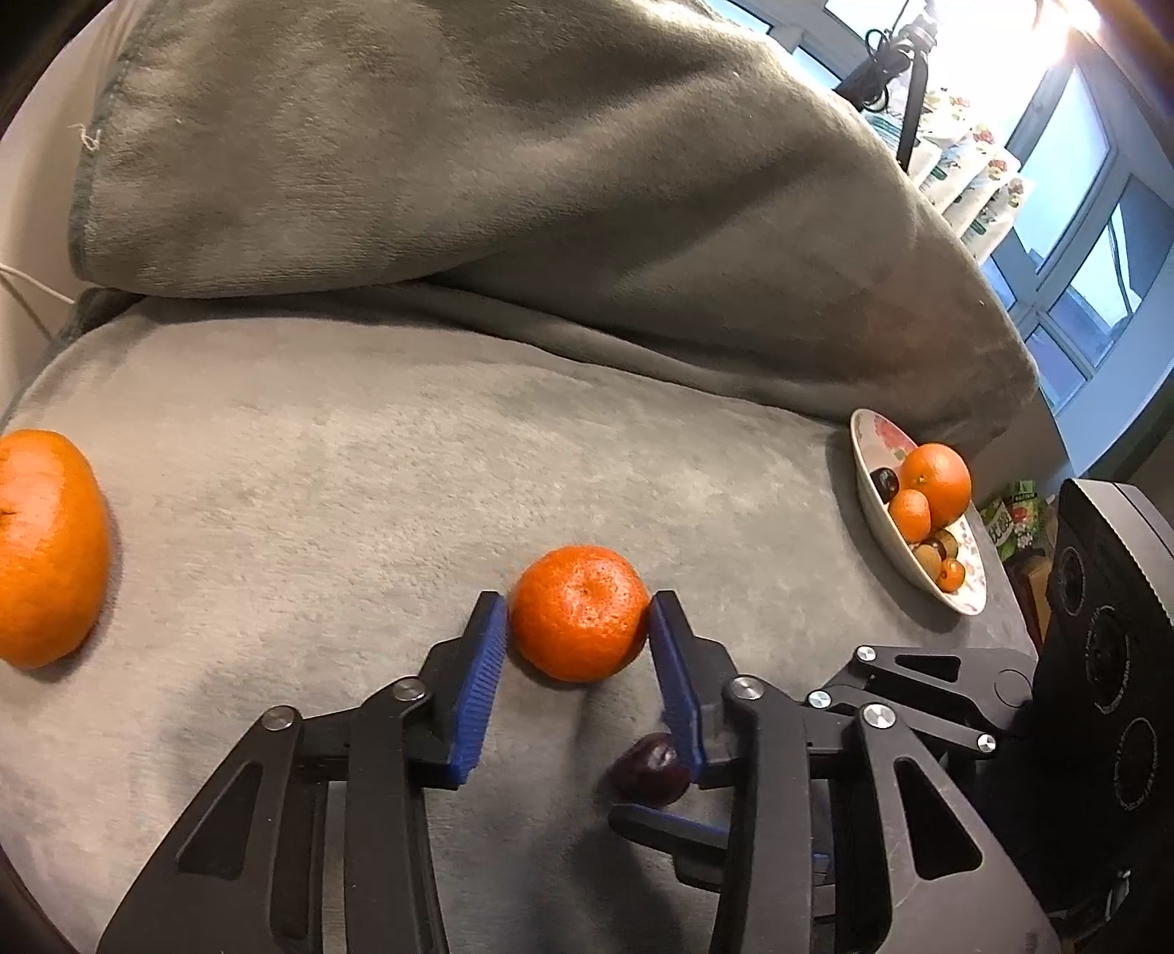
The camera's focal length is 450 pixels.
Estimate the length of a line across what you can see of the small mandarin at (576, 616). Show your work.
Actual size ≈ 4.0 cm
Edge pixels: (567, 682), (586, 544)
Apparent size = √((586 - 567)² + (682 - 544)²) = 139 px
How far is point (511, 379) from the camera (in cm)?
19.5
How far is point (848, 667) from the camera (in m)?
0.125
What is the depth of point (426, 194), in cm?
14.1
